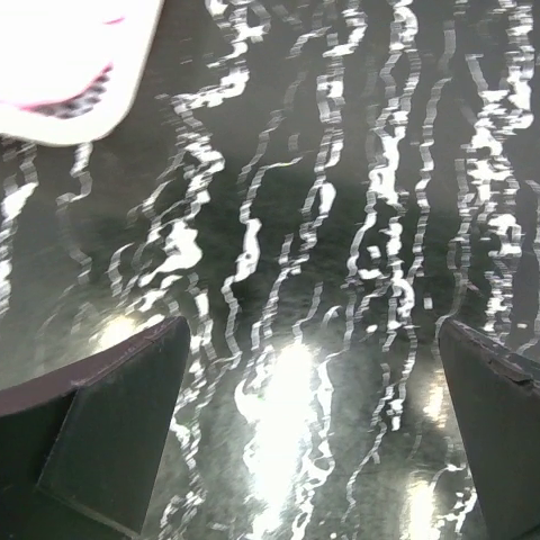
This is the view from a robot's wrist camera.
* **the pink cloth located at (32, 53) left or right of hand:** left
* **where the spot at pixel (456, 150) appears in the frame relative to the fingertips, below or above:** above
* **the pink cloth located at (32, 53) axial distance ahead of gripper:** 26 cm
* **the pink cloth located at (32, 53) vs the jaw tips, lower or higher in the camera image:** higher
